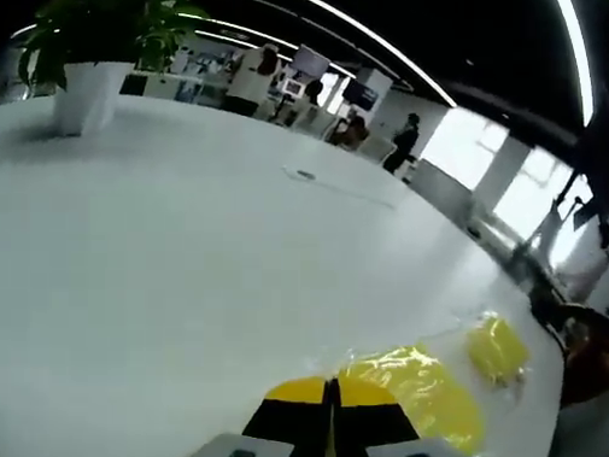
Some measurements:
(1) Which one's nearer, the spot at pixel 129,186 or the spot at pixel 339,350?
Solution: the spot at pixel 339,350
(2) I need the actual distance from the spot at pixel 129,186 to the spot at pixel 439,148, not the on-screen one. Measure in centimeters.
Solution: 583.9 cm
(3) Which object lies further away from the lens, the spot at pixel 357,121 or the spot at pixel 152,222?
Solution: the spot at pixel 357,121
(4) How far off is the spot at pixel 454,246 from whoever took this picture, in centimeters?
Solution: 57.2 cm
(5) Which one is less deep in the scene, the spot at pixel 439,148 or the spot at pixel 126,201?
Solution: the spot at pixel 126,201
